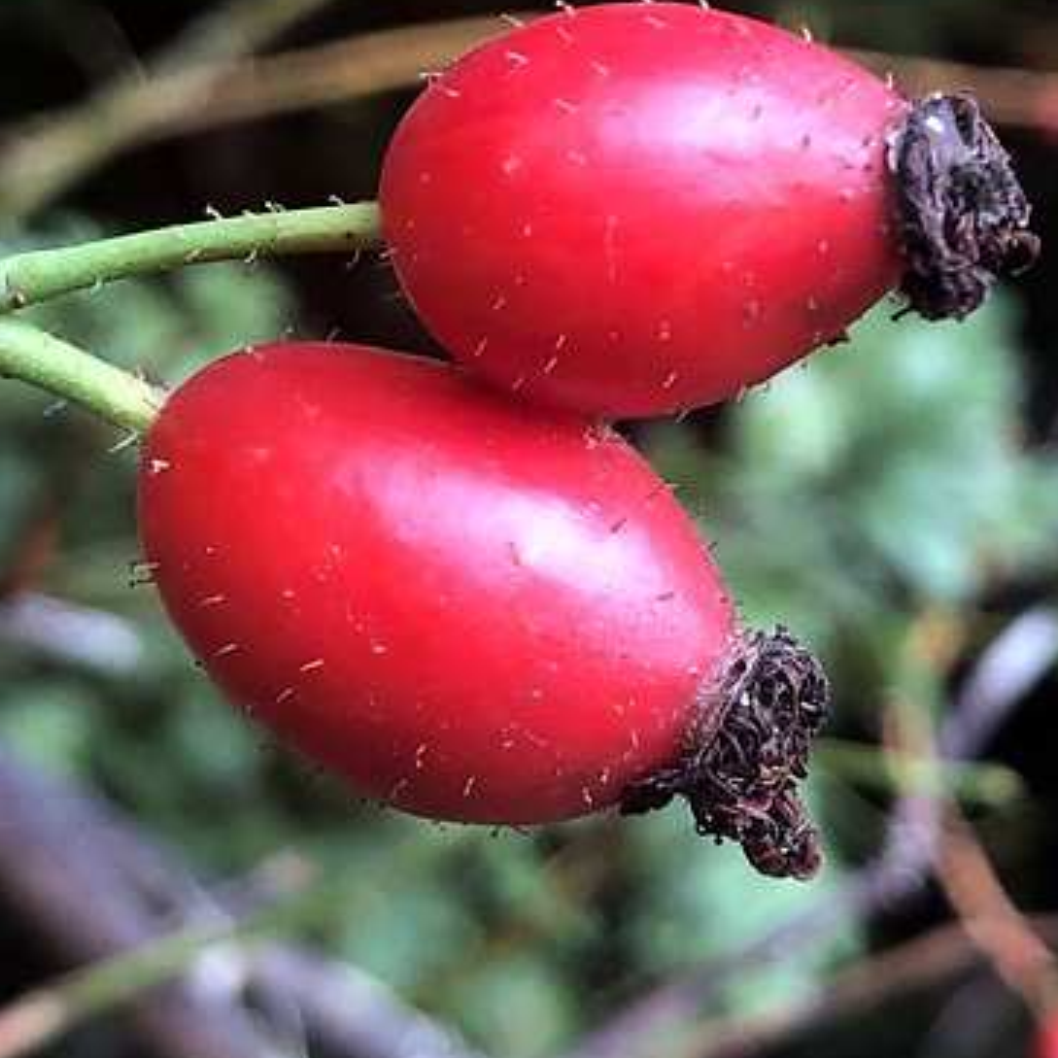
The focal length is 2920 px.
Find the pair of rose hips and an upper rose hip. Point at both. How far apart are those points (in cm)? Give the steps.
Pair of rose hips: pixel (514, 467), depth ≈ 8.9 cm
Upper rose hip: pixel (677, 208), depth ≈ 8.6 cm
Gap in the image plane ≈ 0.9 cm
Depth gap = 8.9 - 8.6 = 0.3 cm
Distance = √(gap in the image plane² + depth gap²) = √(0.9² + 0.3²) = 0.9 cm
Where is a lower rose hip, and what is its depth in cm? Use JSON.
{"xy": [464, 601], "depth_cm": 8.8}
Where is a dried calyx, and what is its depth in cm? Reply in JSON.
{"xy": [753, 759], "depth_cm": 9.1}
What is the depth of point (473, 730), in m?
0.09
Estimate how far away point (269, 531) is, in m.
0.09
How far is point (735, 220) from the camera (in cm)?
8.6
